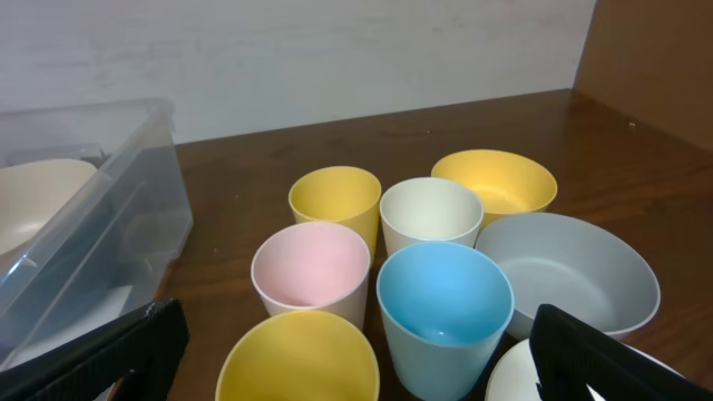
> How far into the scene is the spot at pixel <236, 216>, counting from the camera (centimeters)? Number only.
41.7
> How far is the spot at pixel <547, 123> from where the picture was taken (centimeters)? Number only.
56.4
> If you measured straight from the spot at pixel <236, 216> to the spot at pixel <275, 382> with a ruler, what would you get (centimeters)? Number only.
24.5
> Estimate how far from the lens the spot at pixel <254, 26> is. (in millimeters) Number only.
516
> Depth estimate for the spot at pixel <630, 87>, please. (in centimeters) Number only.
56.3
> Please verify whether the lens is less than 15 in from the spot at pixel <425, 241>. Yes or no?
yes
